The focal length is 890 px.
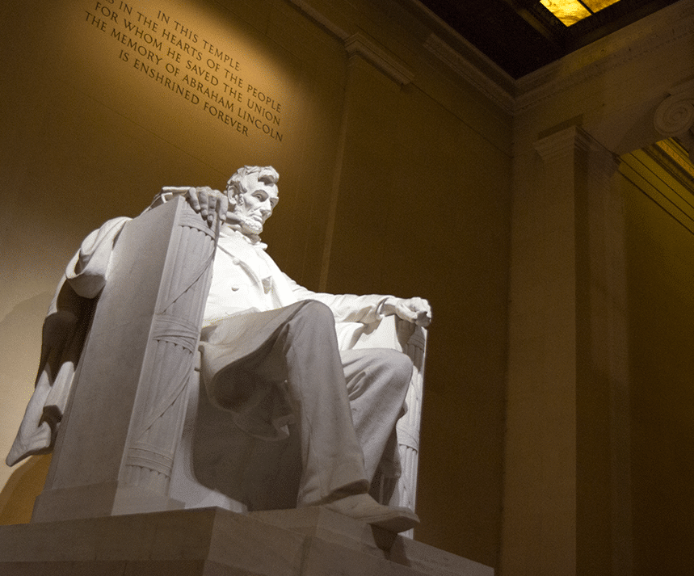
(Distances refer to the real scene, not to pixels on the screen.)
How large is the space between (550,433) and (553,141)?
2.94 m

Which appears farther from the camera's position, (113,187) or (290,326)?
(113,187)

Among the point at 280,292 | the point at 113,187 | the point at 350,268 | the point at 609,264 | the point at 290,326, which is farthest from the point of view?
the point at 609,264

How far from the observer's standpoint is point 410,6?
27.5 feet

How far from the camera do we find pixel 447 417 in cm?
745

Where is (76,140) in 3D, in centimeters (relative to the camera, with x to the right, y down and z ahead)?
(-174, -95, 563)

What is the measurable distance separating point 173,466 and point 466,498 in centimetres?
456

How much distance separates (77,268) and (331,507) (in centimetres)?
158

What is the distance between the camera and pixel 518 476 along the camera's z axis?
7.72 metres

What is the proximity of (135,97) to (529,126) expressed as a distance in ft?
15.3

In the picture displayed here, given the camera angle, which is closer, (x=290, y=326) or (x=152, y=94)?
(x=290, y=326)

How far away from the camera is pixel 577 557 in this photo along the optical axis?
23.0 ft

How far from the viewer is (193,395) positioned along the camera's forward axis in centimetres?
347

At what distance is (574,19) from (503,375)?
3.63 metres

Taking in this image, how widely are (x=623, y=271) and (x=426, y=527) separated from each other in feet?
11.4

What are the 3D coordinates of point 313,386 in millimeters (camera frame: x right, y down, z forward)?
(-117, 348, 3136)

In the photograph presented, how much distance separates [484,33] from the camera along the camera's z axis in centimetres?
887

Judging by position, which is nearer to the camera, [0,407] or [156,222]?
[156,222]

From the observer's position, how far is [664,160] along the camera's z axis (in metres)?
10.1

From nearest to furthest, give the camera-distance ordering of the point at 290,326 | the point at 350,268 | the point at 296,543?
the point at 296,543 → the point at 290,326 → the point at 350,268

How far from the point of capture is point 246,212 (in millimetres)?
4539

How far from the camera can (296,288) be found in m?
4.53

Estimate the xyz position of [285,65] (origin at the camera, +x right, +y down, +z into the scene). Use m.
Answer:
(-0.50, -1.80, 7.14)
